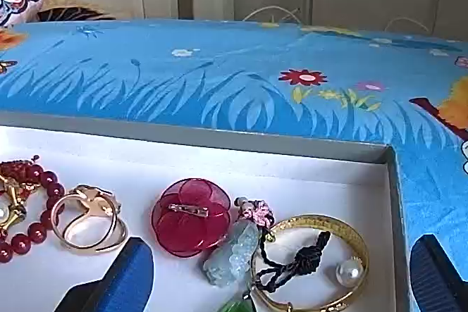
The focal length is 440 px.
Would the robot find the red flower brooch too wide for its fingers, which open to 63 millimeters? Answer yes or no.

No

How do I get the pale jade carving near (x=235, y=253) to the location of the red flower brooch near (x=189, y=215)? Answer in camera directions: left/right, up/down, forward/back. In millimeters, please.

Left: 24 millimeters, up: 16 millimeters, forward: 10 millimeters

